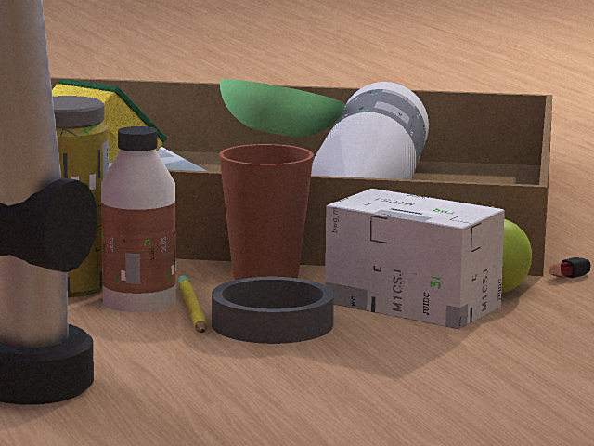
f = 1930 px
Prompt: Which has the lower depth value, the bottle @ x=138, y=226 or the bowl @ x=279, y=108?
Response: The bottle

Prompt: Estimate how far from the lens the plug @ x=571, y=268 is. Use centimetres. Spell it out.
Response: One hundred fifty-seven centimetres

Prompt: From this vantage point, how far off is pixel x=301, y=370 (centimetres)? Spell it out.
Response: One hundred thirty-four centimetres

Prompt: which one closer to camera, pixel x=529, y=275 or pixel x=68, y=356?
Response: Pixel x=68, y=356

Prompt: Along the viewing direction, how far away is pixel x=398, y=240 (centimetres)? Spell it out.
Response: One hundred forty-five centimetres

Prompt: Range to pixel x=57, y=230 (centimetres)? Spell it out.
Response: One hundred twenty-five centimetres

